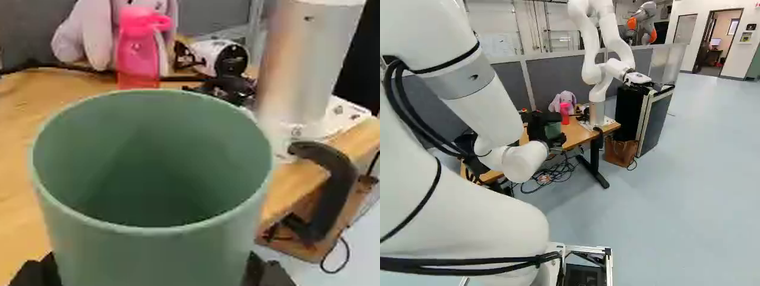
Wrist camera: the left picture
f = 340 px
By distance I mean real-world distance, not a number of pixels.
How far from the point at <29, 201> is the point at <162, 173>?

Approximately 32.8cm

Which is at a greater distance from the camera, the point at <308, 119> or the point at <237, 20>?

The point at <237, 20>

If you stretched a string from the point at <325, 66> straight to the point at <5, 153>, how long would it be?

Approximately 47.5cm

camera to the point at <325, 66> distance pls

Approximately 51.6cm

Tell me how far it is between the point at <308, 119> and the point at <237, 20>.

Approximately 72.7cm

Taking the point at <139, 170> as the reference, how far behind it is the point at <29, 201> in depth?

Approximately 26.4cm

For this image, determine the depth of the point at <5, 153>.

Approximately 47.7cm

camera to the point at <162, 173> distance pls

Approximately 13.9cm

